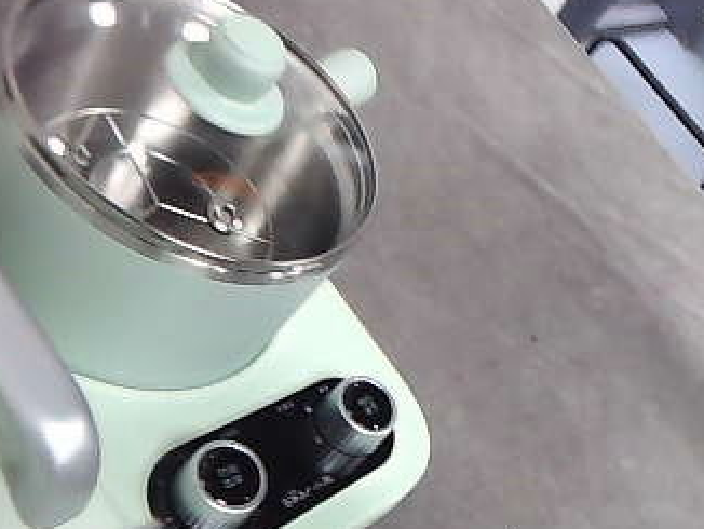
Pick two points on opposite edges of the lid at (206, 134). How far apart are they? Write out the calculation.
Real size ≈ 15.5 cm
Edge pixels: (0, 53), (371, 200)
Size in the image = √((371 - 0)² + (200 - 53)²) = 399 px
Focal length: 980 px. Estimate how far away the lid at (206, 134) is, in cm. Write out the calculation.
Depth = focal length · real size / size in the image = 980 · 15.5 / 399 = 38.1 cm
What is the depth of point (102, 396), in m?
0.400
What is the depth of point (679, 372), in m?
0.761
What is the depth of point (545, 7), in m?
1.021
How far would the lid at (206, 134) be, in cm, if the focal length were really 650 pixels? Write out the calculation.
Depth = focal length · real size / size in the image = 650 · 15.5 / 399 = 25.3 cm
